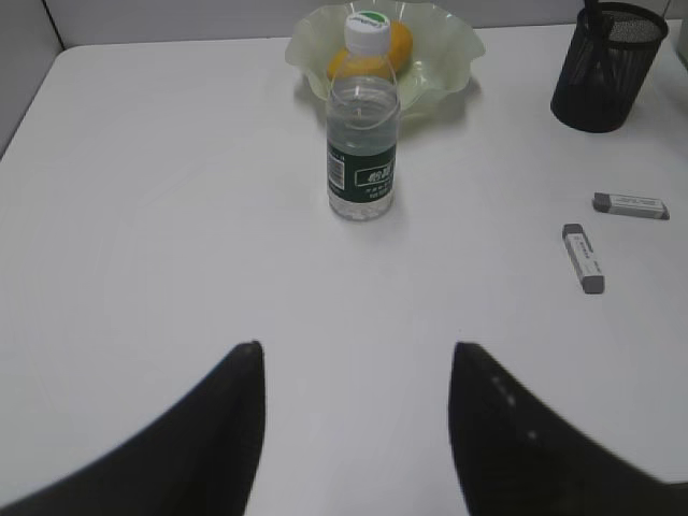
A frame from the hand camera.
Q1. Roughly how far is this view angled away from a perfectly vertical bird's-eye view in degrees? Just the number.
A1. 39

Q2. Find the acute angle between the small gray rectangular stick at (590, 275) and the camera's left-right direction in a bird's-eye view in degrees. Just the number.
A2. 87

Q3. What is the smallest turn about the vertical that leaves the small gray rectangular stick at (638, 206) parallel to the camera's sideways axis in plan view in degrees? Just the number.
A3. 9

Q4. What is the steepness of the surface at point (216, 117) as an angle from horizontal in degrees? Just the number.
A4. 0

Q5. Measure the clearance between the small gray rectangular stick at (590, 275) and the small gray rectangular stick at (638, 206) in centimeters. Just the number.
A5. 3.5

